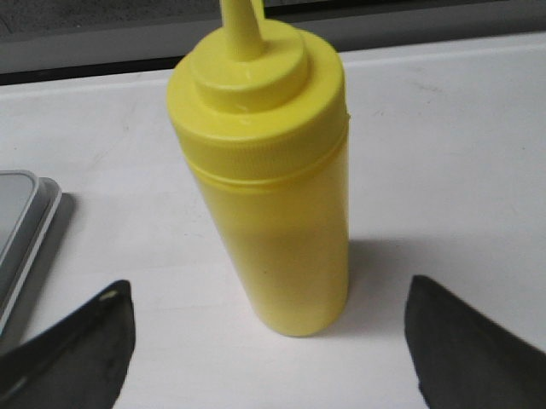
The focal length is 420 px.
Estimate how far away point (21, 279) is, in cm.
28.1
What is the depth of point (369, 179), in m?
0.313
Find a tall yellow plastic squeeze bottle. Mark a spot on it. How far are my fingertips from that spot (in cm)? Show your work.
Where the fingertips would meet: pixel (281, 309), depth ≈ 11.7 cm
Tall yellow plastic squeeze bottle: pixel (257, 95), depth ≈ 12.7 cm
Ahead = object depth − fingertip depth = 12.7 − 11.7 = 1.0 cm
Right of the fingertips ≈ -0.7 cm
Down from the fingertips ≈ -6.2 cm
Straight-line distance = √(ahead² + right² + down²) = √(1.0² + (-0.7)² + (-6.2)²) = 6.3 cm
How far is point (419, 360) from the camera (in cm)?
10.8
